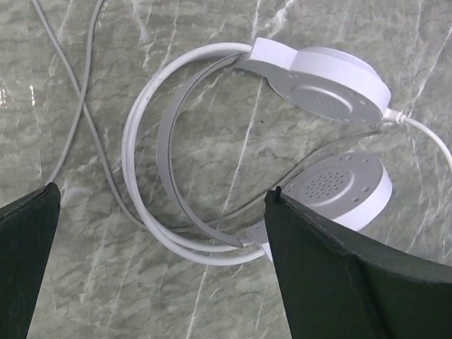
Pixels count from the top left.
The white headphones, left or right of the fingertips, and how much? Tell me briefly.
146 millimetres right or so.
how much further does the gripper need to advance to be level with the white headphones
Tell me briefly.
About 84 millimetres, forward only.
